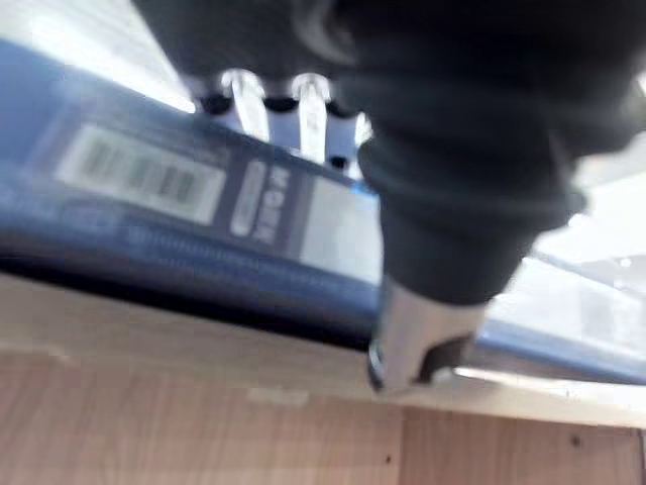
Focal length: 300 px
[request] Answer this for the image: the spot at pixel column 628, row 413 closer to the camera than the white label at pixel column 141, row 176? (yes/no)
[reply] No.
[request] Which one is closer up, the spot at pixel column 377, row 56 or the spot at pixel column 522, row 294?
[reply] The spot at pixel column 377, row 56.
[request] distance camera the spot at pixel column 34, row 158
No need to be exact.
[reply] About 0.05 metres.
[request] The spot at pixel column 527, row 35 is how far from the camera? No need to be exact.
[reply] About 0.04 metres.
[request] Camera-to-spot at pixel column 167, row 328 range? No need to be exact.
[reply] About 0.06 metres.
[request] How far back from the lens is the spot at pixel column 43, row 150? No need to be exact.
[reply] About 0.05 metres.
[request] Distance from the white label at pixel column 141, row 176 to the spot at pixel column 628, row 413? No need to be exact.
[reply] About 0.22 metres.
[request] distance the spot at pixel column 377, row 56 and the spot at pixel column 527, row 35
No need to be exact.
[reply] About 0.02 metres.
